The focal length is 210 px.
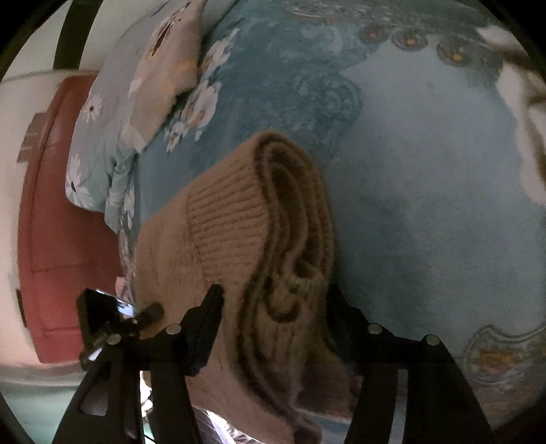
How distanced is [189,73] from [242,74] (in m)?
0.120

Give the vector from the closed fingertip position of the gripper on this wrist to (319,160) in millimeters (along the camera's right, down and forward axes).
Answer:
(30, -85, 0)

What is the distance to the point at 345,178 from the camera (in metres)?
0.118

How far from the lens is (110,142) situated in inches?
14.26

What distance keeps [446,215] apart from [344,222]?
61mm

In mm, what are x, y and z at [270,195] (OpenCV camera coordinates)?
(-1, -19, 101)

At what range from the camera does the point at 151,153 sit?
365mm

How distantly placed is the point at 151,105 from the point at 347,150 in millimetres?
352

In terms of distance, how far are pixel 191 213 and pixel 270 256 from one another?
2.67 inches

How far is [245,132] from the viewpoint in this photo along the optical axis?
0.178 metres

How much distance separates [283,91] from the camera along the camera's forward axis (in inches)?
5.85

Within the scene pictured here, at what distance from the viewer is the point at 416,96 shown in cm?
8.2

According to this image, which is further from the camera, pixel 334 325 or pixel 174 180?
pixel 174 180

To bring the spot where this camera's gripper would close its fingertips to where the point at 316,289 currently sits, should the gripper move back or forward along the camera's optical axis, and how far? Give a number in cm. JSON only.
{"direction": "back", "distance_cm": 3.0}

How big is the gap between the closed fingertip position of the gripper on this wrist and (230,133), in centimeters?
15.8

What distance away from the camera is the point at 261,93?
16.5 centimetres

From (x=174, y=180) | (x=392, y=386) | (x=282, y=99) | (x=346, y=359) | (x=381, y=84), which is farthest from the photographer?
(x=174, y=180)

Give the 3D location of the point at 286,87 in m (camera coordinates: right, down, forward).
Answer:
(0.013, -0.125, 0.146)

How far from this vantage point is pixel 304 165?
114 millimetres

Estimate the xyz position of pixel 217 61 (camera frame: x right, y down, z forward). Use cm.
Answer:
(-7.6, -24.3, 21.4)

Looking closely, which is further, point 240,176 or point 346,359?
point 240,176

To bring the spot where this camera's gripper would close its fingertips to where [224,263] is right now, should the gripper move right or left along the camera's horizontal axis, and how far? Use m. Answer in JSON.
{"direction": "left", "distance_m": 0.027}

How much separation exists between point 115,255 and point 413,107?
3.453 ft

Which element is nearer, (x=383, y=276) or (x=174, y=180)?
(x=383, y=276)

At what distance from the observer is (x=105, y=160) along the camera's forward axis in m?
0.387

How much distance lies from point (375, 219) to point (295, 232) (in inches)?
1.81

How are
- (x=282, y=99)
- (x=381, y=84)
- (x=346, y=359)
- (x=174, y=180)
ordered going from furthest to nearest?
(x=174, y=180) > (x=282, y=99) > (x=381, y=84) > (x=346, y=359)
